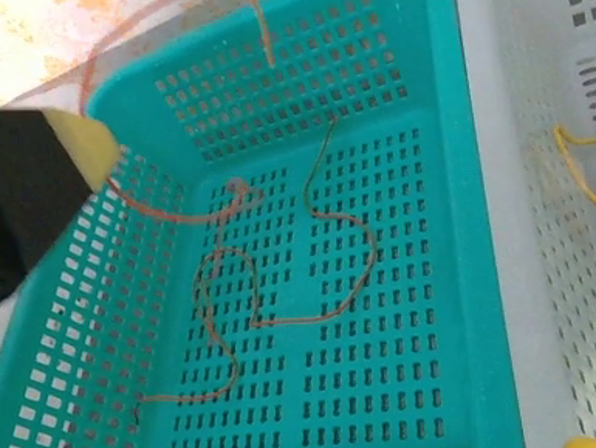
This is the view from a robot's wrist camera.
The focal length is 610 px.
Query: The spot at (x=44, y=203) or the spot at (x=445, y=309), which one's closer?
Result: the spot at (x=44, y=203)
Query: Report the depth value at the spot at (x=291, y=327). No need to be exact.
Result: 15 inches
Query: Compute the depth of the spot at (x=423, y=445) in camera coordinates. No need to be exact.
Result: 12 inches
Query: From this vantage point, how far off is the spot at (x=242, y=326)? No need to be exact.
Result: 15 inches
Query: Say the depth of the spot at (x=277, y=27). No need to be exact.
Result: 16 inches
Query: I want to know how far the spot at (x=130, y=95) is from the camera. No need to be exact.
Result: 17 inches
